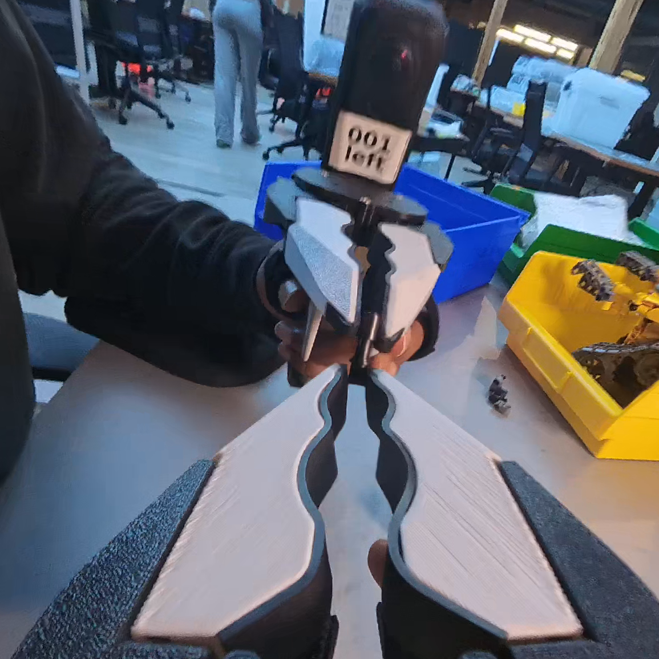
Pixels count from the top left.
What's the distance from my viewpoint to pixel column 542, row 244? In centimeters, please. about 62.9 cm
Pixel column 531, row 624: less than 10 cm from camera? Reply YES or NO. YES
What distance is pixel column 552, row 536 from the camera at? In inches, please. about 2.8 in
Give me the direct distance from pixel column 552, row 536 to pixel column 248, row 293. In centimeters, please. about 29.0 cm
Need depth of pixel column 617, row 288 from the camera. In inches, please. about 16.6 in
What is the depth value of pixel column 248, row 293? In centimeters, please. about 33.9 cm
